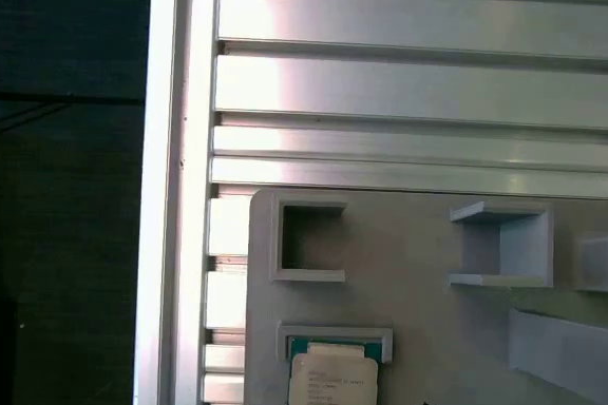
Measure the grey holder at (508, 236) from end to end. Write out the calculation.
Actual span ≈ 3.8 cm
Endpoints: (500, 203), (500, 286)
Span in pixels = 286 - 203 = 83 px
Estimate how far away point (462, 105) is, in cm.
23.1
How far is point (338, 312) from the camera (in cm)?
22.3
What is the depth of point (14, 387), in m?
1.03
